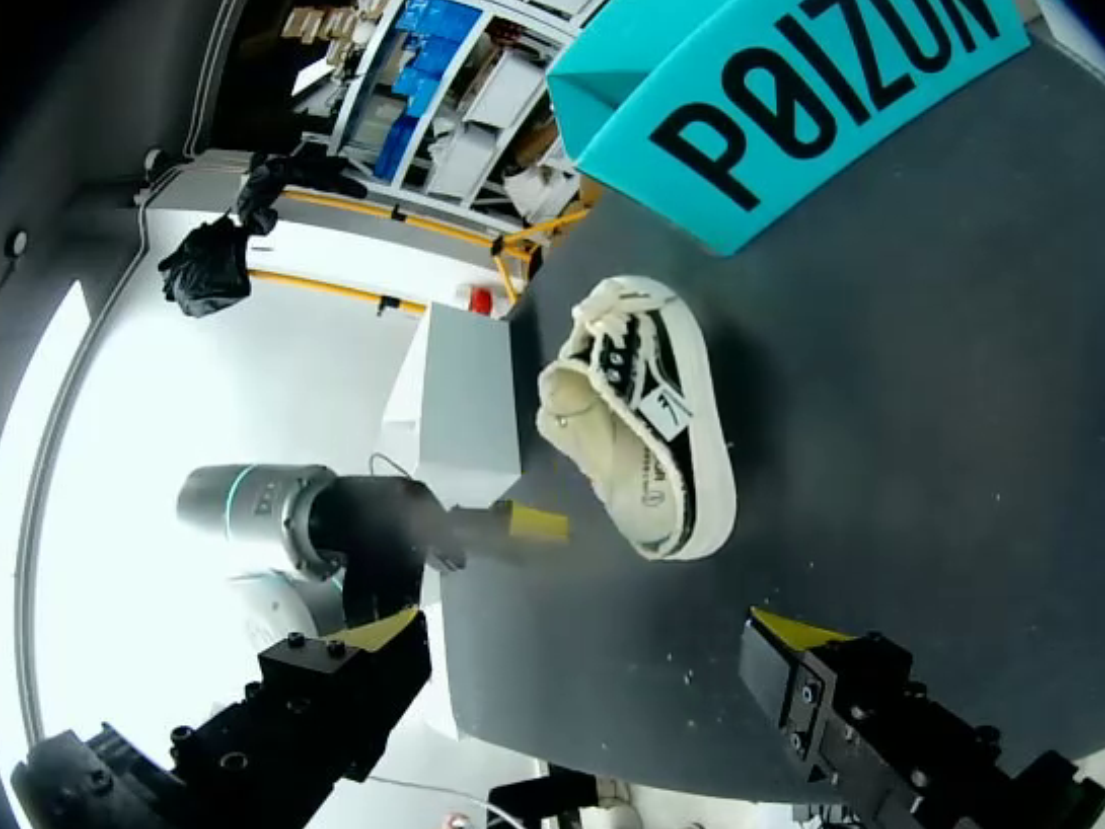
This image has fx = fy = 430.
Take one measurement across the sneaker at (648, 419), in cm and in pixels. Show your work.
Physical size ≈ 12.2 cm
Endpoints: (549, 441), (713, 405)
Apparent size = √((713 - 549)² + (441 - 405)²) = 168 px
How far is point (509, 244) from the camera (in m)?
2.062
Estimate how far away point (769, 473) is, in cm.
26.6
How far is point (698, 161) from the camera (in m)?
0.225
